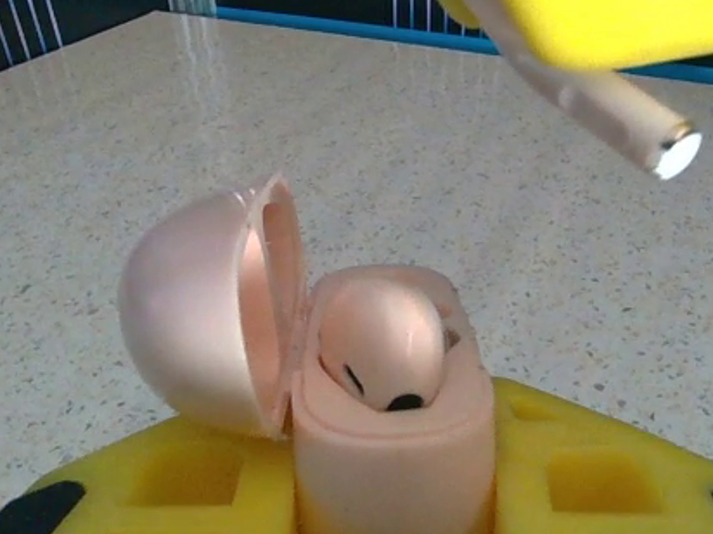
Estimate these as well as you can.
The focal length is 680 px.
(1) If every pixel's y is replaced by the image height minus y, which side of the pink earbud at column 383, row 346 does the lid land on, right or left?
Solution: left
(2) Would the right arm have the shorter reach to the lid, if arms stood at the photo's left and right edges?
Solution: no
